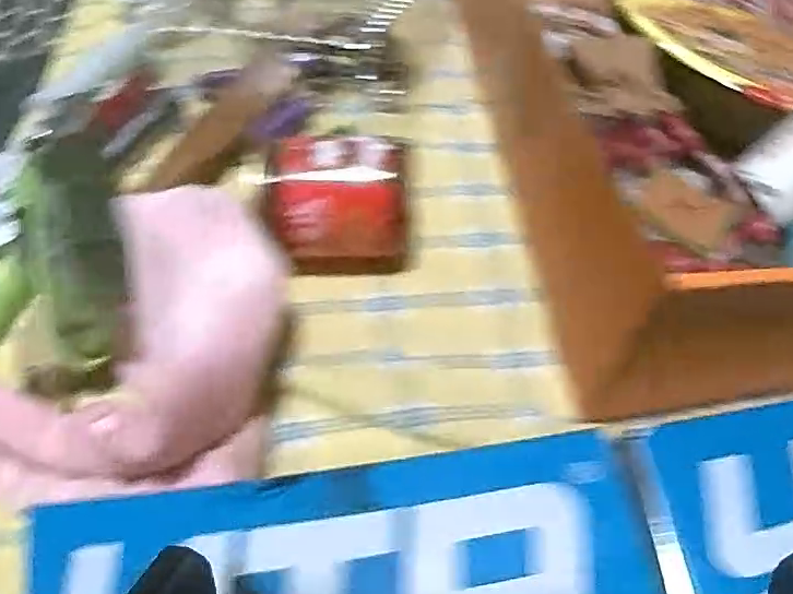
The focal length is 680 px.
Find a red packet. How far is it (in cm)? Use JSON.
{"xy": [340, 199], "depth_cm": 24.0}
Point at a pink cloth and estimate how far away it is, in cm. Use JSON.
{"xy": [181, 330], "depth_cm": 18.4}
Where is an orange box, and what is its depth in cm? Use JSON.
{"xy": [618, 308], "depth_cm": 20.0}
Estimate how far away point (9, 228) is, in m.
0.235
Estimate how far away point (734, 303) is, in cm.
18.5
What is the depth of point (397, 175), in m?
0.246
